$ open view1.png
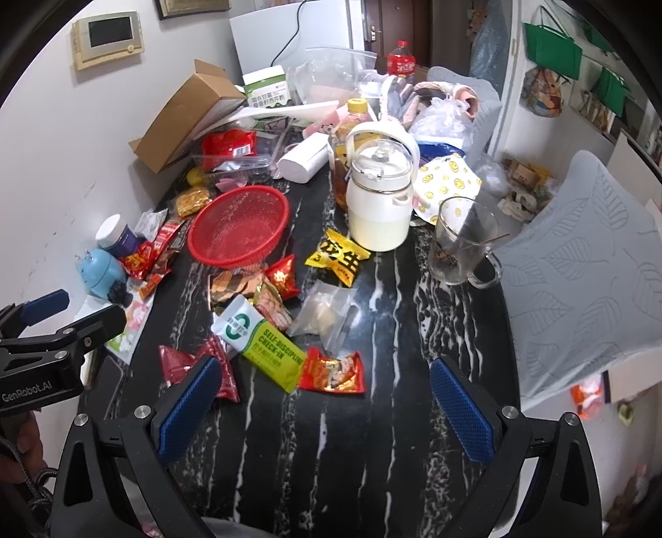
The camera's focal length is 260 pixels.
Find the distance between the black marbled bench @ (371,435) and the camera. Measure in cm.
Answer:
Approximately 25.9 centimeters.
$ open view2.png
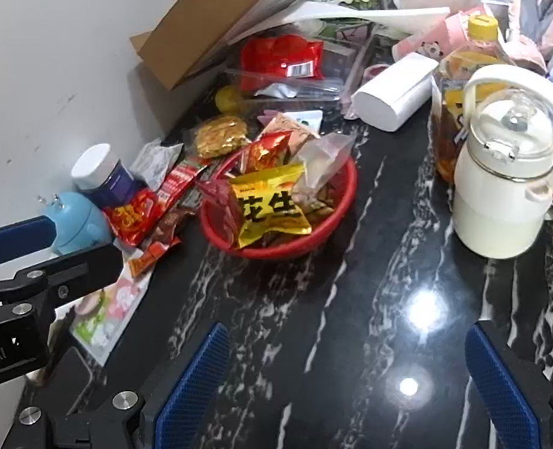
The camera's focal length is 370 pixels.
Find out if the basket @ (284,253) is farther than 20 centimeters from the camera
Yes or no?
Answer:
Yes.
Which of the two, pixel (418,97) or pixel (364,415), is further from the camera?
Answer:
Pixel (418,97).
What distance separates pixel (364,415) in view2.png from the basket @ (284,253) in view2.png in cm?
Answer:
Approximately 16.8 centimeters.
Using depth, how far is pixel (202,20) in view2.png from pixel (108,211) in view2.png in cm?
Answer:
Approximately 30.6 centimeters.
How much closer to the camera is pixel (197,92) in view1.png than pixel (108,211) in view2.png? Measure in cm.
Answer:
17.0 centimeters.
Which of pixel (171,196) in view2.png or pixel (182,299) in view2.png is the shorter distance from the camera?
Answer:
Pixel (182,299) in view2.png.
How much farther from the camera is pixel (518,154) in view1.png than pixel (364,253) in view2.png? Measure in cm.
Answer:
98.7 centimeters.
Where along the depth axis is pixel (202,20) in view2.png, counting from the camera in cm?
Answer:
Approximately 45.7 centimeters.
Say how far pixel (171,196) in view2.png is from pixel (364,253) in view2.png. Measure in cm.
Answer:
Approximately 30.0 centimeters.
